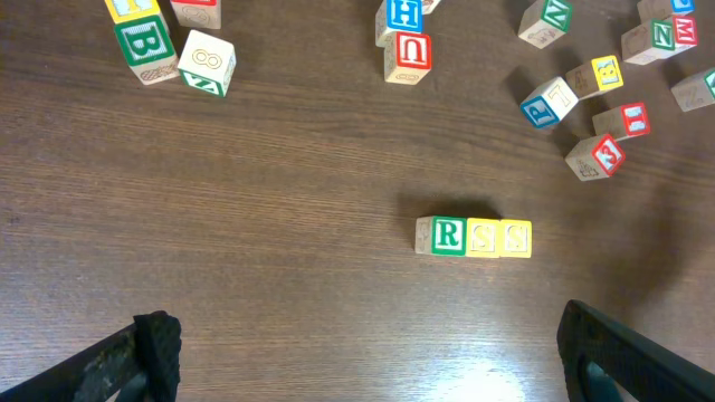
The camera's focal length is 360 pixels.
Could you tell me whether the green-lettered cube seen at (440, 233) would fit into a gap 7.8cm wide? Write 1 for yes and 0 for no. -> 1
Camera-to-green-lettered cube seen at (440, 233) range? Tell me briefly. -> Approximately 28.1cm.
